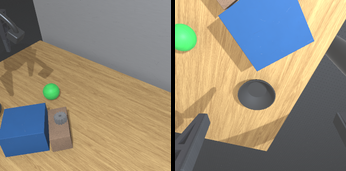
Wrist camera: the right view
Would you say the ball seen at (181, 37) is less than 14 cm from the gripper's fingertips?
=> No.
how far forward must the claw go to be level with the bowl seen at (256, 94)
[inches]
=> Roughly 11.9 in.
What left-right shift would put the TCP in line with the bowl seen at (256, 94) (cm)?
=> I'd say 2.7 cm left.
